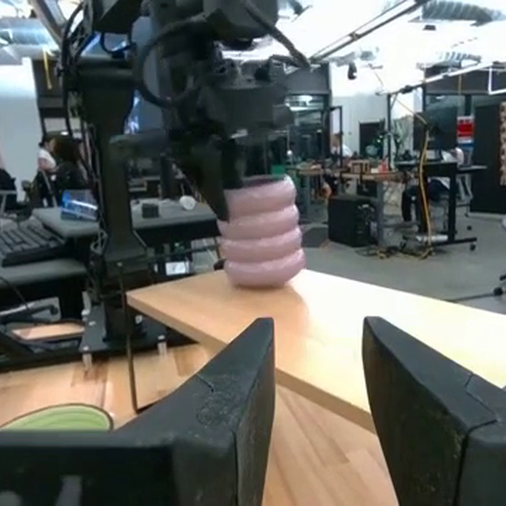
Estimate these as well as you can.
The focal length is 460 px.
(1) gripper pushed 20 cm where it points... still short of the ribbed purple ceramic mug located at (263, 232)? Answer yes or no.
Solution: Yes.
(2) The ribbed purple ceramic mug located at (263, 232): left or right of the hand?
Solution: Left.
